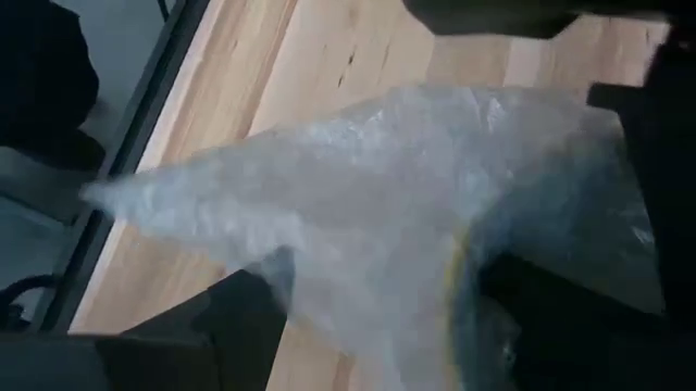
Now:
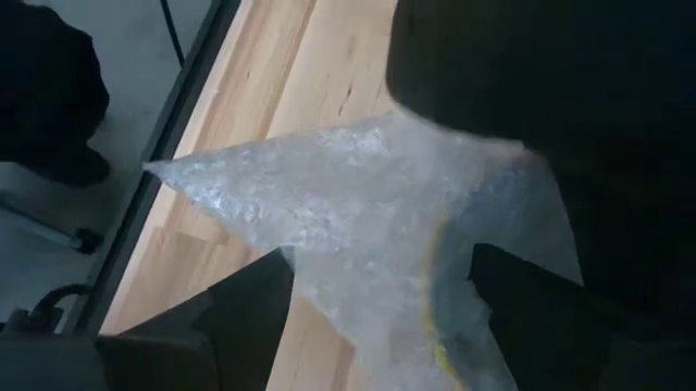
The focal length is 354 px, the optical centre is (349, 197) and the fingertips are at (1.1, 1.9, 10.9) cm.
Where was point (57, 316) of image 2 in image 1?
[15, 313]
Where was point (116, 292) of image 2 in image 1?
[87, 288]
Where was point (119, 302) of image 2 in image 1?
[89, 299]
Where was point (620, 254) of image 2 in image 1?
out of view
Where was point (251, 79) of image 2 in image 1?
[239, 49]
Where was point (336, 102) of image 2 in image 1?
[336, 72]
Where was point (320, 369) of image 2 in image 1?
[318, 372]
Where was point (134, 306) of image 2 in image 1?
[106, 303]
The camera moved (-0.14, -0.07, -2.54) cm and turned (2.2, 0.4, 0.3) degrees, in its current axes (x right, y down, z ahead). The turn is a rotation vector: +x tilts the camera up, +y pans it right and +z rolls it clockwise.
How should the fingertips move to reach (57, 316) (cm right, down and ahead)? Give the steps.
Same point in image 1: (15, 313)
Lens distortion: small
Without the rotation = (15, 313) rotated by (-2.2, -0.4, -0.3) degrees = (6, 331)
Disparity in x = 6 − 57 = -51 px
Pixels from centre = 6 − 349 = -343 px
Depth = (focal length × move right − pixels from centre × move ahead) / disparity = (354 × (-0.14) − (-343) × (-2.54)) / (-51) = (-49.56 − 871.22) / (-51) = -920.78 / (-51) = 18.1 cm
Right of the camera ≈ -15.2 cm
Down from the camera ≈ 6.2 cm
Offset = (right, down, depth) − fingertips = (-15.2, 6.2, 18.1) − (1.1, 1.9, 10.9) = (-16.3, 4.3, 7.2) cm
Between the fingers? no
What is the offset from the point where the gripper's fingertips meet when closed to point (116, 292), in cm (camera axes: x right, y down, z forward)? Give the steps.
Same point in image 1: (87, 288)
Lens distortion: small
Without the rotation = (87, 288) rotated by (-2.2, -0.4, -0.3) degrees = (81, 305)
Disparity in x = 81 − 116 = -35 px
Pixels from centre = 81 − 349 = -268 px
Depth = (focal length × move right − pixels from centre × move ahead) / disparity = (354 × (-0.14) − (-268) × (-2.54)) / (-35) = (-49.56 − 680.72) / (-35) = -730.28 / (-35) = 20.9 cm
Right of the camera ≈ -13.9 cm
Down from the camera ≈ 5.7 cm
Offset = (right, down, depth) − fingertips = (-13.9, 5.7, 20.9) − (1.1, 1.9, 10.9) = (-15.0, 3.8, 10.0) cm
Between the fingers? no
